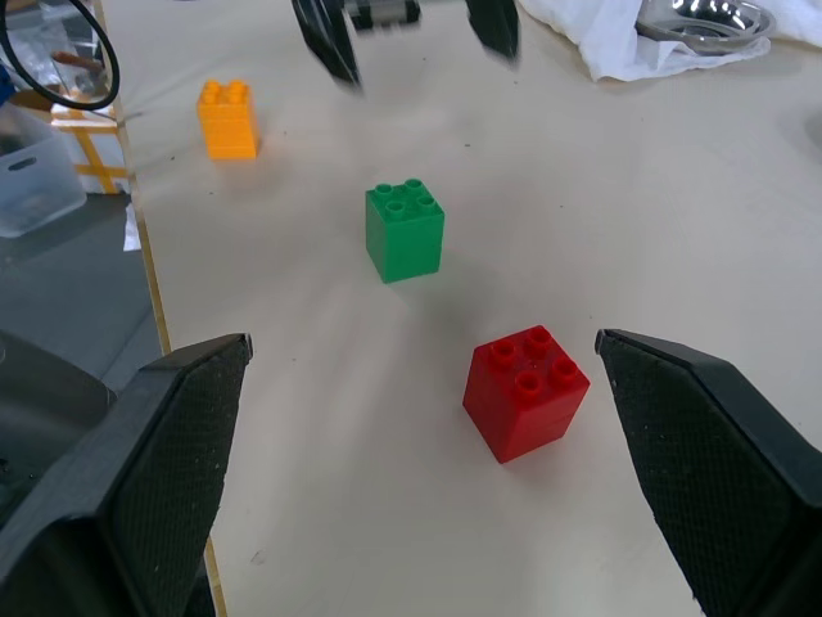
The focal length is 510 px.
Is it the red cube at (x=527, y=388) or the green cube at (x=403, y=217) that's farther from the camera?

My answer is the green cube.

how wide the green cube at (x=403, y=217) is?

My estimate is 1.6 in.

